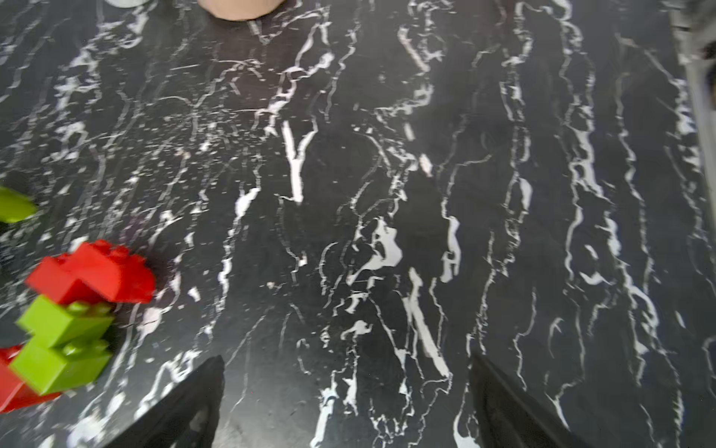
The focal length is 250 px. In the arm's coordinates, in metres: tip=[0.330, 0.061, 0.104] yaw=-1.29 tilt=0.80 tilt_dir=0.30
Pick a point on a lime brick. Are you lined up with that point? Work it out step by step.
Lime brick: at (56, 324)
Spot straight below the gripper: (351, 347)
Offset right in the image ≈ -0.187 m
Offset up in the image ≈ 0.013 m
Image right, in the arm's axes = (cos(yaw), sin(yaw)) = (cos(-1.29), sin(-1.29)) = (0.277, -0.961)
Image up, in the arm's axes = (-sin(yaw), cos(yaw)) = (0.961, 0.277)
Move = offset right × image right + offset up × image up = -0.187 × (0.277, -0.961) + 0.013 × (0.961, 0.277) = (-0.039, 0.183) m
Goal = tip + move = (0.330, 0.061) + (-0.039, 0.183) = (0.291, 0.244) m
Length of the move = √((-0.039)² + 0.183²) = 0.187 m
Lined up (within 0.02 m)? 0.187 ≥ 0.02, so no
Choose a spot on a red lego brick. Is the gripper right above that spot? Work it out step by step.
Red lego brick: at (50, 280)
Spot straight below the gripper: (351, 347)
Offset right in the image ≈ -0.202 m
Offset up in the image ≈ 0.039 m
Image right, in the arm's axes = (cos(yaw), sin(yaw)) = (cos(-1.29), sin(-1.29)) = (0.277, -0.961)
Image up, in the arm's axes = (-sin(yaw), cos(yaw)) = (0.961, 0.277)
Move = offset right × image right + offset up × image up = -0.202 × (0.277, -0.961) + 0.039 × (0.961, 0.277) = (-0.018, 0.205) m
Goal = tip + move = (0.330, 0.061) + (-0.018, 0.205) = (0.312, 0.266) m
Length of the move = √((-0.018)² + 0.205²) = 0.206 m
Lined up (within 0.02 m)? 0.206 ≥ 0.02, so no
